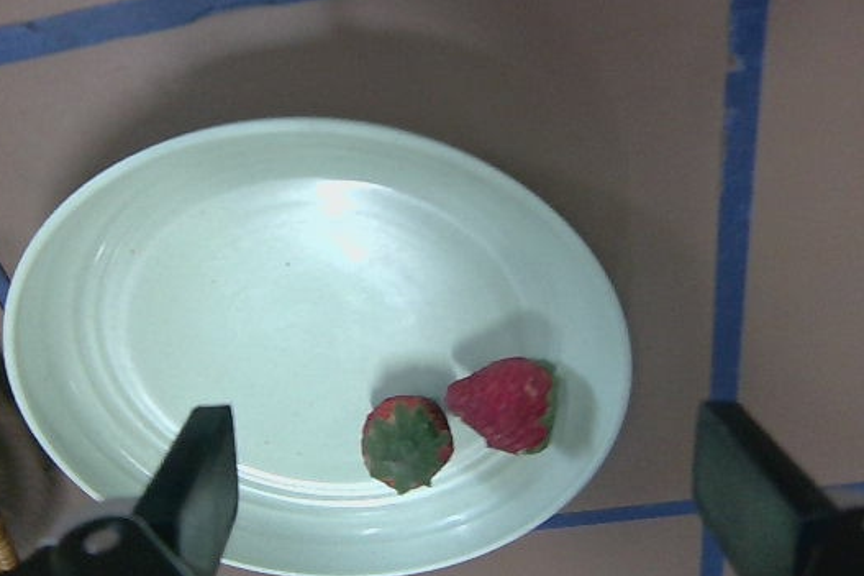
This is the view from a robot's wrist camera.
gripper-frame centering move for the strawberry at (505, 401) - Right: 1.9 centimetres, down: 3.5 centimetres.
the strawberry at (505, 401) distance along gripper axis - 8.8 centimetres.
